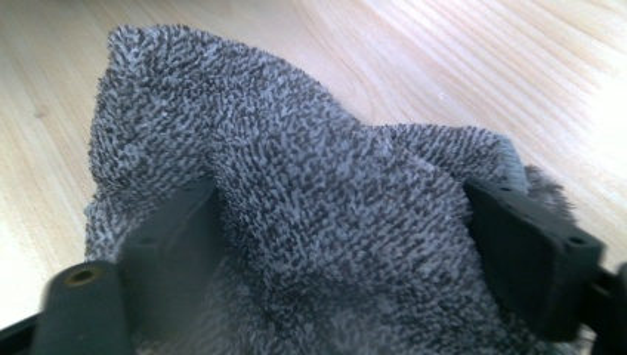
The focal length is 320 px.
[request] Who's closer to the camera, the surface at x=500, y=108 or the surface at x=578, y=295?
[reply] the surface at x=578, y=295
[request] The surface at x=22, y=154 is it farther from camera than the surface at x=127, y=46?
[reply] yes
[request] Quick one: the surface at x=110, y=234 or the surface at x=45, y=147, which is farther out from the camera?
[reply] the surface at x=45, y=147
